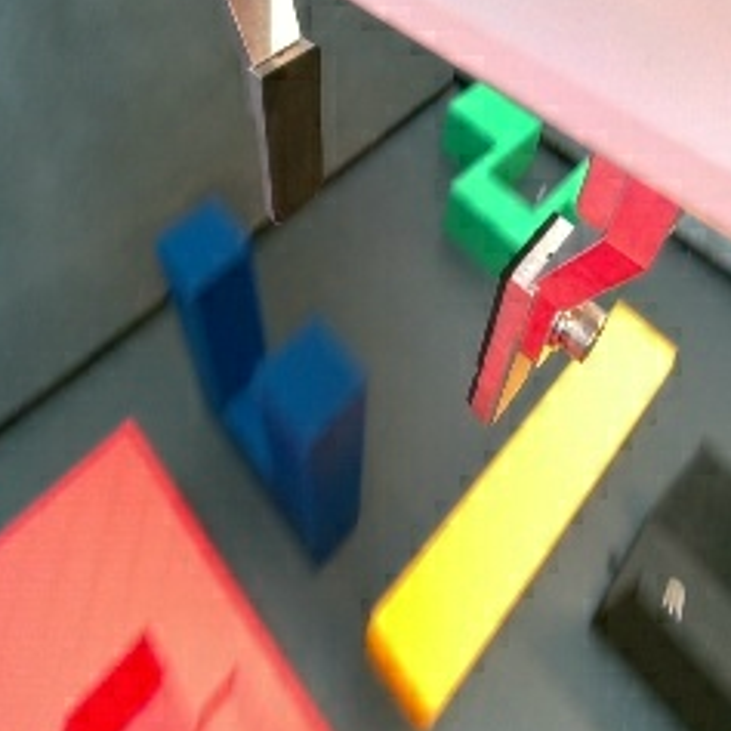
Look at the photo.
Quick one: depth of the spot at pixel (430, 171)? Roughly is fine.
39 cm
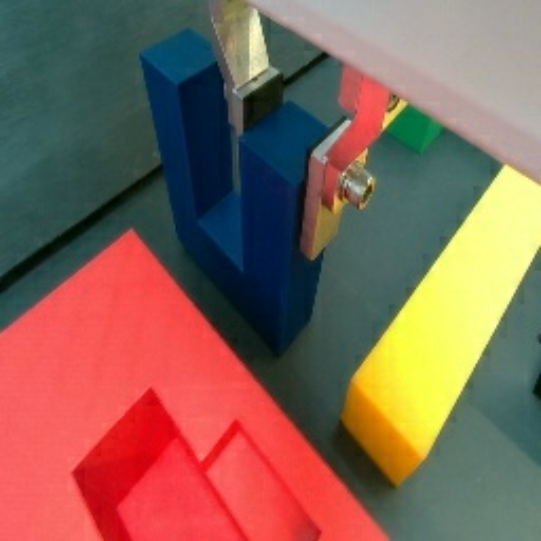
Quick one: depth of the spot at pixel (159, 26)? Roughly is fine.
27 cm
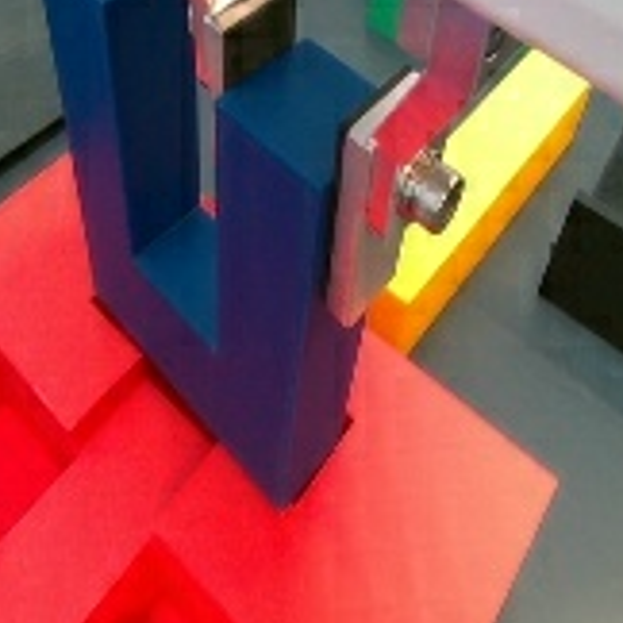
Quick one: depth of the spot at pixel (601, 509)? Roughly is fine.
26 cm
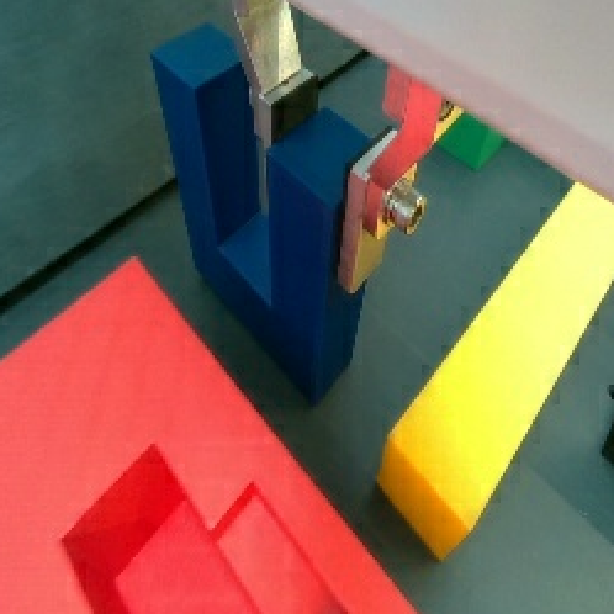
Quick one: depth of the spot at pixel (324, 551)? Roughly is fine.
11 cm
